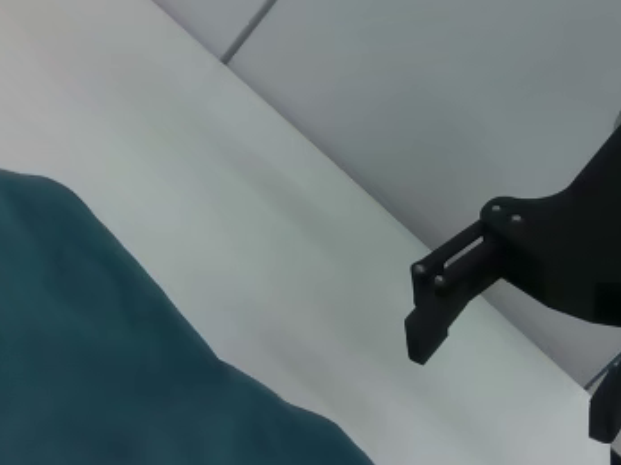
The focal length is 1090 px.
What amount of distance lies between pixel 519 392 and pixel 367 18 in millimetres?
297

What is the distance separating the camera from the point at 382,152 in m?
0.83

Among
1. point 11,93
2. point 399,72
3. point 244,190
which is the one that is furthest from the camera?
point 399,72

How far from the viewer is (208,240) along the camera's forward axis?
573 mm

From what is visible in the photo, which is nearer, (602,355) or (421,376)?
(421,376)

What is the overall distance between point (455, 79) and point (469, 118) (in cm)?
3.1

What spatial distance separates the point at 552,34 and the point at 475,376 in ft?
0.86

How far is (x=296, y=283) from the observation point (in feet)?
1.99

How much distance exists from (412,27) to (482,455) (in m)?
0.34

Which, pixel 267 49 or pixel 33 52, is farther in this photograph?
pixel 267 49

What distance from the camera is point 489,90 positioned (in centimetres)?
79.9

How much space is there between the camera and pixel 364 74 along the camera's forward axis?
2.694 feet

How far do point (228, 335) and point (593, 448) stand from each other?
32.1 centimetres

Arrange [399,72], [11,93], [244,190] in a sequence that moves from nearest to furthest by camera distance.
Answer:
[11,93], [244,190], [399,72]

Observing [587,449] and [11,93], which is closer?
[11,93]

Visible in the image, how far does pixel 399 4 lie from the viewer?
0.80 meters

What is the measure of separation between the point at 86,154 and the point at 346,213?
0.24 meters

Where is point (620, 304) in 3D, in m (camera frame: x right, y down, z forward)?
(0.116, 0.027, 0.410)

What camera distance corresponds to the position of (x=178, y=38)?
0.81 m

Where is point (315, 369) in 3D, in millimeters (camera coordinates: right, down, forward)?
(3, 68, 542)

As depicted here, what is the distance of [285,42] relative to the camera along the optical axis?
83.2 centimetres

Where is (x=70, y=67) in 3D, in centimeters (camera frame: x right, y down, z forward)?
(-13.9, -9.6, 63.3)

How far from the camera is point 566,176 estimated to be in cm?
79.8
